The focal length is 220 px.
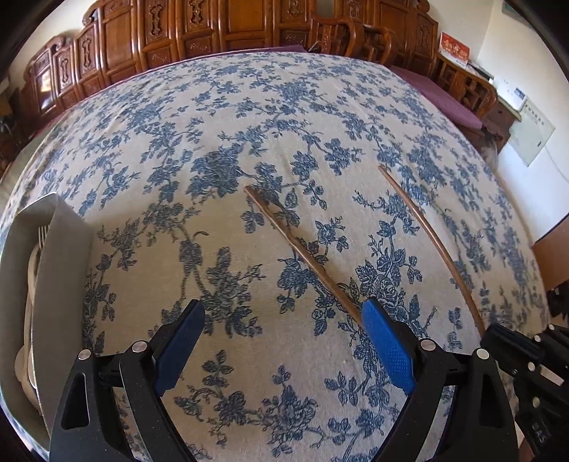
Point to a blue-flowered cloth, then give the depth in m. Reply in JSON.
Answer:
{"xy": [249, 124], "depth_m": 0.216}

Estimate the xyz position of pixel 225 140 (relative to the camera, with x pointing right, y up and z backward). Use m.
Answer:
(-0.060, 0.104, -0.202)

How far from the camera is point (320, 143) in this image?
0.205 meters

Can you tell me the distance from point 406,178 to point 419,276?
0.104 m

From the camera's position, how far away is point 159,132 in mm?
210

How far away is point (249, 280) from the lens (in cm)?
13.6

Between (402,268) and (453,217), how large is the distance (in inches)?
3.91

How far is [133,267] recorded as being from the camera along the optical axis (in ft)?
0.440

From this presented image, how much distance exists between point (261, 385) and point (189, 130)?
25.3cm

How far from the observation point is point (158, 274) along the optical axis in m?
0.134

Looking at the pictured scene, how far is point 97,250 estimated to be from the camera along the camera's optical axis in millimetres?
137

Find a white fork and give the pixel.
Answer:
[40, 234]

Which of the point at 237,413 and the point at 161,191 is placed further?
the point at 161,191

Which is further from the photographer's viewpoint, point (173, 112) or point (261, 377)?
point (173, 112)

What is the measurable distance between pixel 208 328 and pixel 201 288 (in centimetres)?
2.7

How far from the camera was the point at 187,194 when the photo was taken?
166 mm

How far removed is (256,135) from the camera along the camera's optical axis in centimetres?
20.6

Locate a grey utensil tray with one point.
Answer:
[60,283]

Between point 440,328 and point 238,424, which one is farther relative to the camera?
point 440,328

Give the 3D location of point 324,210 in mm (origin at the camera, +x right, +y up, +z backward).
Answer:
(31, 24, -165)
